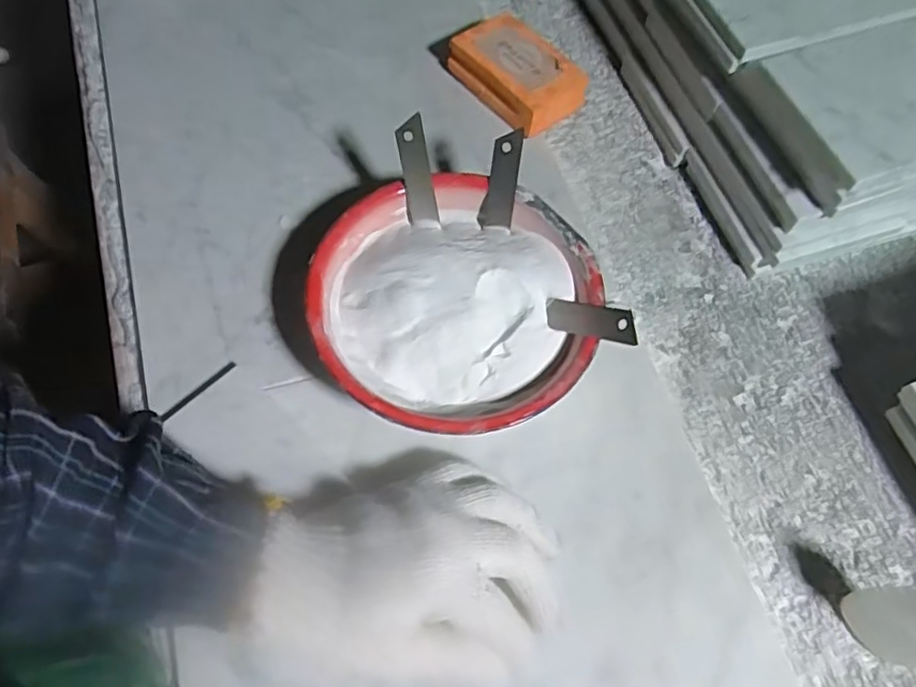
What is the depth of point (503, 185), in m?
0.41
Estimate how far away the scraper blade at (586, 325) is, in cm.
36.3
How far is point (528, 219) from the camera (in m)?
0.37
